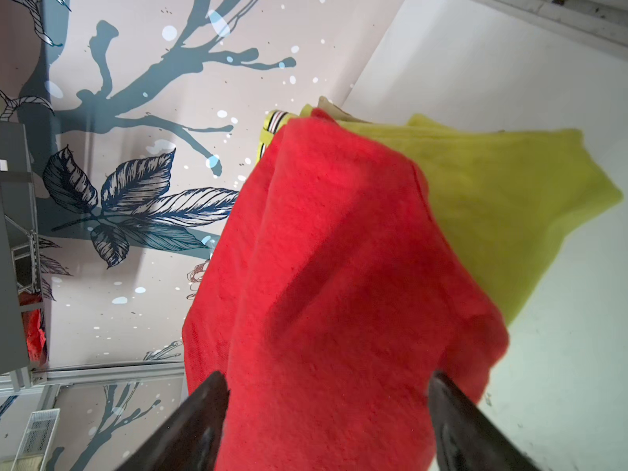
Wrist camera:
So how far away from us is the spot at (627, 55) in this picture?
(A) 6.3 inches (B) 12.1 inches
(A) 6.3 inches
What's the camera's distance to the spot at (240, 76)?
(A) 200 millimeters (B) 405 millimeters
(B) 405 millimeters
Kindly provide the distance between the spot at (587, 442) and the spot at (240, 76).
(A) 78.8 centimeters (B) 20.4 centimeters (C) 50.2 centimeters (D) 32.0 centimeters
(C) 50.2 centimeters
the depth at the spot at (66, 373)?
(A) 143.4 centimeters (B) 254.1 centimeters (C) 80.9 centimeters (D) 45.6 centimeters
(C) 80.9 centimeters
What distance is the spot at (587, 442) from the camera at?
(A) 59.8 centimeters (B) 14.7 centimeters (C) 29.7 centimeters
(B) 14.7 centimeters
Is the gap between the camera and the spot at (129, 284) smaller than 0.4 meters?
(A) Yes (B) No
(B) No
